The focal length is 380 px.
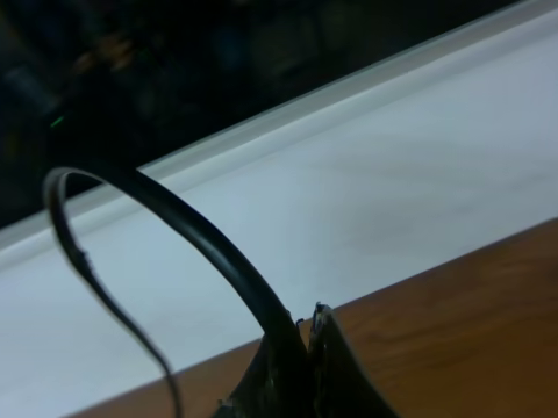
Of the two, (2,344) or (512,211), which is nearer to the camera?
(2,344)

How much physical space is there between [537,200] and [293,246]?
40.9 cm

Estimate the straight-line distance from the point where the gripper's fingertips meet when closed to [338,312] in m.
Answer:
0.60

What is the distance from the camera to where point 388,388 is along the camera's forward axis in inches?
21.79

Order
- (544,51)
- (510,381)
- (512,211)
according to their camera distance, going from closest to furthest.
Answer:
(544,51) → (510,381) → (512,211)

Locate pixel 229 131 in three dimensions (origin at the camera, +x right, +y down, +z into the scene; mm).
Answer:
(-59, -93, 454)

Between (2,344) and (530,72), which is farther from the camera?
(2,344)

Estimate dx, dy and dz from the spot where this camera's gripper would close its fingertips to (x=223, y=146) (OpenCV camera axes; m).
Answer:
(-0.067, -0.107, 0.347)

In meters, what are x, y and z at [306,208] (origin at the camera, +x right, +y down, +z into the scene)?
(0.037, -0.001, 0.505)

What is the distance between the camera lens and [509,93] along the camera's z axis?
452mm

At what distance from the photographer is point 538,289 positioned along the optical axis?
571 mm

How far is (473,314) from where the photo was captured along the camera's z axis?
1.910ft

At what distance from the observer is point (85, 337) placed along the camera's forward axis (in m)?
0.58

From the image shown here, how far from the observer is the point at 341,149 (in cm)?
45.6

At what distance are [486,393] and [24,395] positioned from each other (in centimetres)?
73.0

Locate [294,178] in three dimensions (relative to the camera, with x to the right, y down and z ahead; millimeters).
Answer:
(20, -38, 471)

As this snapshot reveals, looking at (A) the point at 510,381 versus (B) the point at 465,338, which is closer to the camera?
(A) the point at 510,381

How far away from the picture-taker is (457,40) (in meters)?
0.42

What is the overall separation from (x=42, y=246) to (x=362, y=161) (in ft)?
1.33

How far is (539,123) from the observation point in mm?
492

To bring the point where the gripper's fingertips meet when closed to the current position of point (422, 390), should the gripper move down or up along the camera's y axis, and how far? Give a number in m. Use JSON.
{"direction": "down", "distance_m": 0.229}

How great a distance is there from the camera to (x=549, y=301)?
0.55 meters

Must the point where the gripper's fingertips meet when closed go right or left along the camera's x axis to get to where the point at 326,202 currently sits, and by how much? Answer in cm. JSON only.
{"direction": "right", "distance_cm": 6.0}

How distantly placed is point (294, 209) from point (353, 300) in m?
0.26

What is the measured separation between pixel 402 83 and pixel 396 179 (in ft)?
0.44

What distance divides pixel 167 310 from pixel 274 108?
344 mm

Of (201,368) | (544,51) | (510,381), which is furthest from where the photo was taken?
(201,368)
